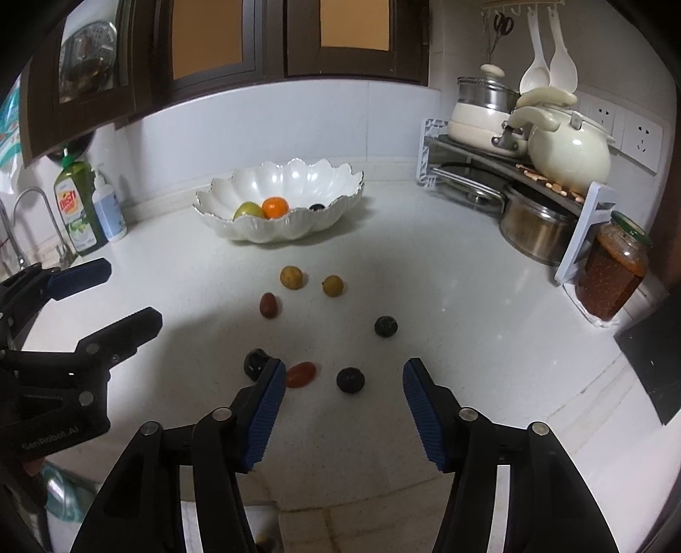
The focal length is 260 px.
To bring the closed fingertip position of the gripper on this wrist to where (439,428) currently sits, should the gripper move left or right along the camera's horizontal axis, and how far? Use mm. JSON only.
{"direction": "right", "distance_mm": 29}

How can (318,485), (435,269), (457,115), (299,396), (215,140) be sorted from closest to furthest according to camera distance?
(318,485)
(299,396)
(435,269)
(457,115)
(215,140)

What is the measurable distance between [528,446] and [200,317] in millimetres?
301

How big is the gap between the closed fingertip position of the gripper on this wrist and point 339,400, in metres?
0.08

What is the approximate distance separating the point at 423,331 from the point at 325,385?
0.357 feet

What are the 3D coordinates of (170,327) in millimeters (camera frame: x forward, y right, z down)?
(248, -197, 40)

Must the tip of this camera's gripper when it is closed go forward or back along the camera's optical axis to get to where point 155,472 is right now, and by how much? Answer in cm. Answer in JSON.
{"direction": "back", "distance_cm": 8.5}

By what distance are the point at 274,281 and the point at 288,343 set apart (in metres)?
0.10

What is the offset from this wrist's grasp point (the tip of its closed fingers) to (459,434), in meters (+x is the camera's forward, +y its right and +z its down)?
(-0.062, 0.035, 0.008)

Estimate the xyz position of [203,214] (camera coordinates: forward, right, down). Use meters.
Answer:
(0.328, -0.204, -0.114)

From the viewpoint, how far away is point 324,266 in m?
0.33

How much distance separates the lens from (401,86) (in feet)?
1.46

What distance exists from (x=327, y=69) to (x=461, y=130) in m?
0.34

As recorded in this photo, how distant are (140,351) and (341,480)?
0.24m

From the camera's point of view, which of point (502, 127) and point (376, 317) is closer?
point (376, 317)

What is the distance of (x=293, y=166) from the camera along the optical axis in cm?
49.2

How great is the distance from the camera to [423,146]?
0.49 meters

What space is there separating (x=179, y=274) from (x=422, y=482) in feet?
1.23

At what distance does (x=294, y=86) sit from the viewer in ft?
1.34

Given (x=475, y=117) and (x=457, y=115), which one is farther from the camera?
(x=457, y=115)

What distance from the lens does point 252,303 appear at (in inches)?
10.93

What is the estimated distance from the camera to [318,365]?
22.2cm

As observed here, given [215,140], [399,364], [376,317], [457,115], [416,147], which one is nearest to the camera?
[399,364]

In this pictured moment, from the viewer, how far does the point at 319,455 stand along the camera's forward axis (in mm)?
162

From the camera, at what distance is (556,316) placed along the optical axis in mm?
258

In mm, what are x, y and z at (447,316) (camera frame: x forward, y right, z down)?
(264, 109, 25)

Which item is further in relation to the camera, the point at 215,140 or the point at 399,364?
the point at 215,140
